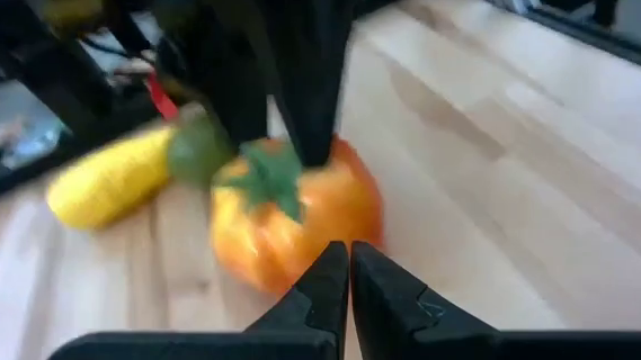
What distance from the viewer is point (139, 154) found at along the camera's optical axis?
0.254 m

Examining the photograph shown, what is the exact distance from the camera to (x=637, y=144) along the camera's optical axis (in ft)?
0.603

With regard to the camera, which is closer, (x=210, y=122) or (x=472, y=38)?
(x=210, y=122)

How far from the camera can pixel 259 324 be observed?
0.195ft

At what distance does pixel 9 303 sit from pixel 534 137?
0.351 metres

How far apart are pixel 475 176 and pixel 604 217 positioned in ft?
0.194

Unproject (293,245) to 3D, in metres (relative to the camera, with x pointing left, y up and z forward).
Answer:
(0.010, -0.025, 0.138)

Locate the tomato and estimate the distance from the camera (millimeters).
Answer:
[288,222], 140 millimeters

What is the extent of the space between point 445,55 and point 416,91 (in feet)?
0.152

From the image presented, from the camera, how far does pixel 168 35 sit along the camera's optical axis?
200 millimetres

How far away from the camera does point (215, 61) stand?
20.9 centimetres

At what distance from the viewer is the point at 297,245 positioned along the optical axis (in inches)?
5.43

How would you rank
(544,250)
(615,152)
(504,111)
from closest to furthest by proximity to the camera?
(544,250)
(615,152)
(504,111)

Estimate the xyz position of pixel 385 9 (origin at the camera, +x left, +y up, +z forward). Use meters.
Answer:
(-0.063, 0.166, 0.360)

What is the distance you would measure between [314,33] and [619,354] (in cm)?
12.2

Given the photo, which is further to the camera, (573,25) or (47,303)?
(573,25)

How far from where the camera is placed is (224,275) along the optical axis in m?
0.204

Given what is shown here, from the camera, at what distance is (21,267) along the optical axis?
0.860 ft
